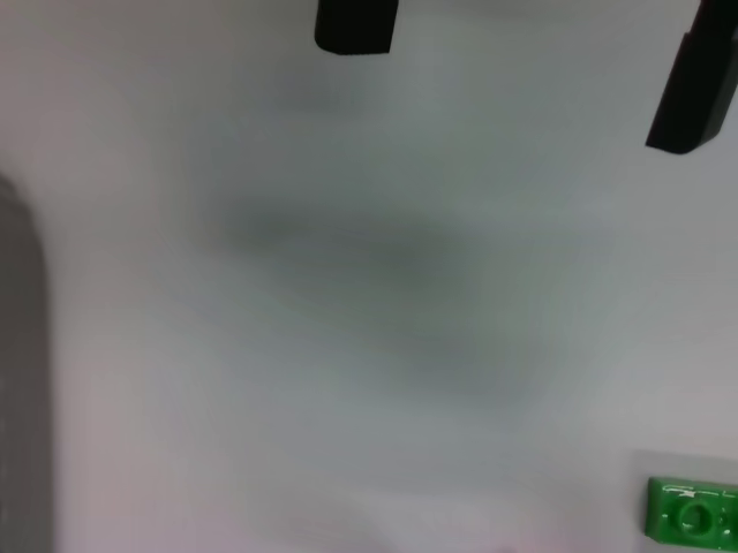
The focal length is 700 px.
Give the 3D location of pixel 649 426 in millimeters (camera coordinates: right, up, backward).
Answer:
(78, -39, -192)

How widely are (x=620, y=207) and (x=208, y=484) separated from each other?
13.8cm

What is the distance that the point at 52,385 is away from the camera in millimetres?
199

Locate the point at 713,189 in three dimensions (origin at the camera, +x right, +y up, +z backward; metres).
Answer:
(0.097, 0.026, -0.196)

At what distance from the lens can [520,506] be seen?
19.2 centimetres

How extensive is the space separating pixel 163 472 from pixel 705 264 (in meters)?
0.16

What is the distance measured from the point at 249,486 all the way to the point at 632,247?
4.93 inches

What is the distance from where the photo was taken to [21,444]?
0.19 metres

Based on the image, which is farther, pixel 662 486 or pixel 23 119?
pixel 23 119

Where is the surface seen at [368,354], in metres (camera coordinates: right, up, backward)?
(0.002, -0.021, -0.197)

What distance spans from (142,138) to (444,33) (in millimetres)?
93

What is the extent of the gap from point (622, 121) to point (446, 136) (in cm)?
4.9

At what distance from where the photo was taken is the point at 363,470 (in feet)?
0.64

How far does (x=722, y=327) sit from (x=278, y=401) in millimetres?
123

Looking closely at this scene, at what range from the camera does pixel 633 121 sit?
19.9cm

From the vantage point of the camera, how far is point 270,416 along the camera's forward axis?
19.7 centimetres

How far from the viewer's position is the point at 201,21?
208 mm

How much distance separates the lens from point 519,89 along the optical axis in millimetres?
201

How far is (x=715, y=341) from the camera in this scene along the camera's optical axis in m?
0.19
